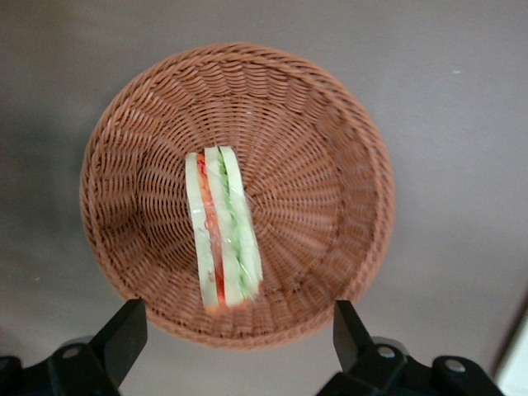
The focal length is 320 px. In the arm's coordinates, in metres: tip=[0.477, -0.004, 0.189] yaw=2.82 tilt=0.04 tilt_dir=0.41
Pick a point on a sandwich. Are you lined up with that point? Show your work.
Sandwich: at (229, 268)
Going straight down, the gripper lands at: (254, 241)
Offset right in the picture ≈ -0.018 m
Offset up in the picture ≈ -0.015 m
Picture right, in the arm's axes = (cos(yaw), sin(yaw)) = (cos(2.82), sin(2.82)) = (-0.949, 0.316)
Picture up, in the arm's axes = (-sin(yaw), cos(yaw)) = (-0.316, -0.949)
Move = offset right * picture right + offset up * picture up = -0.018 * (-0.949, 0.316) + (-0.015) * (-0.316, -0.949) = (0.022, 0.009) m
New position = tip + move = (0.477, -0.004) + (0.022, 0.009) = (0.499, 0.005) m
Distance to move = sqrt(0.022^2 + 0.009^2) = 0.024 m
Lined up (within 0.02 m)? 0.024 >= 0.02, so no
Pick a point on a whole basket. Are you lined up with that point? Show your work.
Whole basket: at (307, 143)
Going straight down, the gripper lands at: (254, 241)
Offset right in the picture ≈ 0.051 m
Offset up in the picture ≈ 0.078 m
Picture right, in the arm's axes = (cos(yaw), sin(yaw)) = (cos(2.82), sin(2.82)) = (-0.949, 0.316)
Picture up, in the arm's axes = (-sin(yaw), cos(yaw)) = (-0.316, -0.949)
Move = offset right * picture right + offset up * picture up = 0.051 * (-0.949, 0.316) + 0.078 * (-0.316, -0.949) = (-0.073, -0.058) m
New position = tip + move = (0.477, -0.004) + (-0.073, -0.058) = (0.404, -0.062) m
Distance to move = sqrt((-0.073)^2 + (-0.058)^2) = 0.093 m
Lined up (within 0.02 m)? 0.093 >= 0.02, so no
